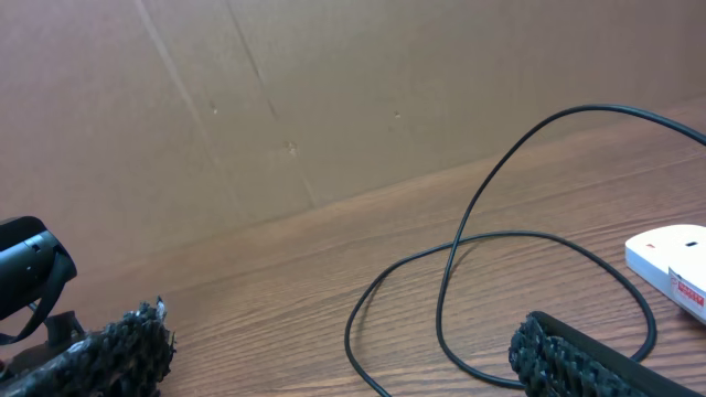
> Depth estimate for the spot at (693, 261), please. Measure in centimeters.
About 25.9 cm from the camera.
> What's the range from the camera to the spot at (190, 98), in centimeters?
I'd estimate 60.4 cm.
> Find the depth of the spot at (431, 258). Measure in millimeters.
Close to 413 mm.
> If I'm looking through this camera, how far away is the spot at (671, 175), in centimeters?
39.3 cm.
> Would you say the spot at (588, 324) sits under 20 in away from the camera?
yes
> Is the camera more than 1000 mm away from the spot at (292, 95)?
no
